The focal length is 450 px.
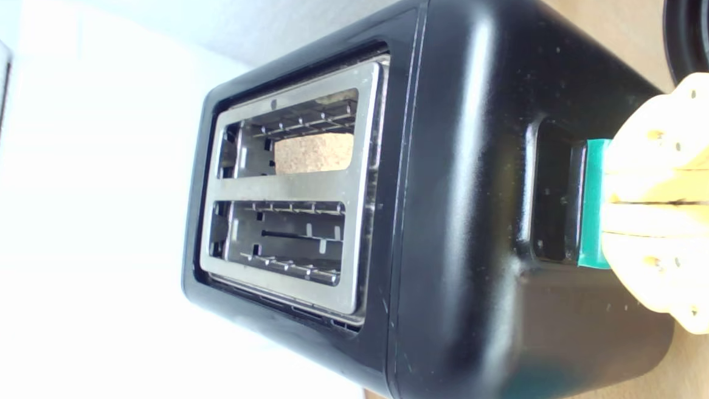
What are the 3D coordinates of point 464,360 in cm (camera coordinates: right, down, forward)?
(5.5, 8.0, 22.5)

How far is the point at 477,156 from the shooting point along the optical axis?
0.225 m

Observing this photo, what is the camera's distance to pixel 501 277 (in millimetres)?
223

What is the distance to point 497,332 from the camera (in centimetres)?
22.4

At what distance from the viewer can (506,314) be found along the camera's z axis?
0.224m

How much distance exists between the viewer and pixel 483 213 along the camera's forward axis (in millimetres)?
223

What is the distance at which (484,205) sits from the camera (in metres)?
0.223

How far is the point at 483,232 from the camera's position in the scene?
8.76 inches

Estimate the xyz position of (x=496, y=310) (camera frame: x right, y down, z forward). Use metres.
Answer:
(0.070, 0.055, 0.223)

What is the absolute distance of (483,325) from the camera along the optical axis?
0.732ft

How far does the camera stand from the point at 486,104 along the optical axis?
0.227 meters

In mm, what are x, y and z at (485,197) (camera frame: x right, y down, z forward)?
(64, -1, 223)
